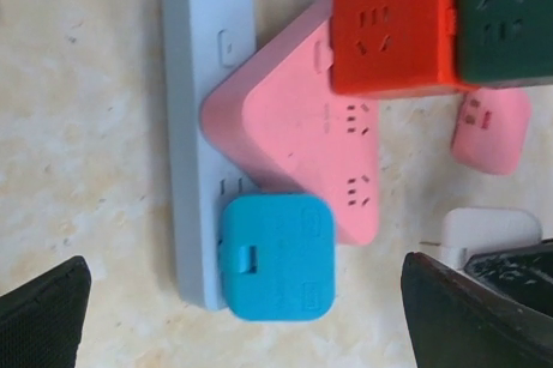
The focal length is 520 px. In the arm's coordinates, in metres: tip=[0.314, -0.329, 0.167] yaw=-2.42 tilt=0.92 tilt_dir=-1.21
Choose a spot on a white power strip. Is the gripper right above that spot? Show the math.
White power strip: pixel (209, 42)
Going straight down, the gripper lands at: (132, 226)
Offset right in the image ≈ 0.029 m
Offset up in the image ≈ 0.095 m
Image right, in the arm's axes = (cos(yaw), sin(yaw)) = (cos(-2.42), sin(-2.42)) = (-0.751, -0.661)
Image up, in the arm's axes = (-sin(yaw), cos(yaw)) = (0.661, -0.751)
Move = offset right × image right + offset up × image up = 0.029 × (-0.751, -0.661) + 0.095 × (0.661, -0.751) = (0.041, -0.091) m
Goal = tip + move = (0.314, -0.329) + (0.041, -0.091) = (0.355, -0.420) m
Distance to move = √(0.041² + (-0.091)²) = 0.100 m
Lined up (within 0.02 m)? 0.100 ≥ 0.02, so no
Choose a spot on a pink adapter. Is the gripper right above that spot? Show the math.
Pink adapter: pixel (294, 132)
Going straight down, the gripper lands at: (132, 226)
Offset right in the image ≈ 0.068 m
Offset up in the image ≈ 0.050 m
Image right, in the arm's axes = (cos(yaw), sin(yaw)) = (cos(-2.42), sin(-2.42)) = (-0.751, -0.661)
Image up, in the arm's axes = (-sin(yaw), cos(yaw)) = (0.661, -0.751)
Move = offset right × image right + offset up × image up = 0.068 × (-0.751, -0.661) + 0.050 × (0.661, -0.751) = (-0.018, -0.082) m
Goal = tip + move = (0.314, -0.329) + (-0.018, -0.082) = (0.296, -0.411) m
Distance to move = √((-0.018)² + (-0.082)²) = 0.084 m
Lined up (within 0.02 m)? 0.084 ≥ 0.02, so no
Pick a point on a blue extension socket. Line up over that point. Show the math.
Blue extension socket: pixel (276, 249)
Going straight down, the gripper lands at: (132, 226)
Offset right in the image ≈ 0.059 m
Offset up in the image ≈ -0.009 m
Image right, in the arm's axes = (cos(yaw), sin(yaw)) = (cos(-2.42), sin(-2.42)) = (-0.751, -0.661)
Image up, in the arm's axes = (-sin(yaw), cos(yaw)) = (0.661, -0.751)
Move = offset right × image right + offset up × image up = 0.059 × (-0.751, -0.661) + (-0.009) × (0.661, -0.751) = (-0.050, -0.032) m
Goal = tip + move = (0.314, -0.329) + (-0.050, -0.032) = (0.264, -0.361) m
Distance to move = √((-0.050)² + (-0.032)²) = 0.059 m
Lined up to begin with (within 0.02 m)? 0.059 ≥ 0.02, so no
